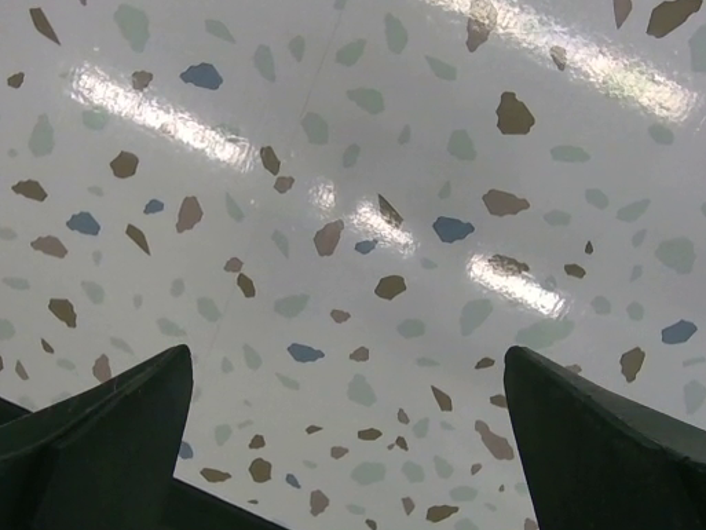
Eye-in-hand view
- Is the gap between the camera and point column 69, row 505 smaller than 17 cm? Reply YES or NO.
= YES
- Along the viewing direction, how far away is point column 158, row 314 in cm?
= 29.7
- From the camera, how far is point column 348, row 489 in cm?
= 31.8
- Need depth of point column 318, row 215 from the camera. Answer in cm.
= 26.5
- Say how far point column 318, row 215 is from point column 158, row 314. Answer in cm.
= 10.8
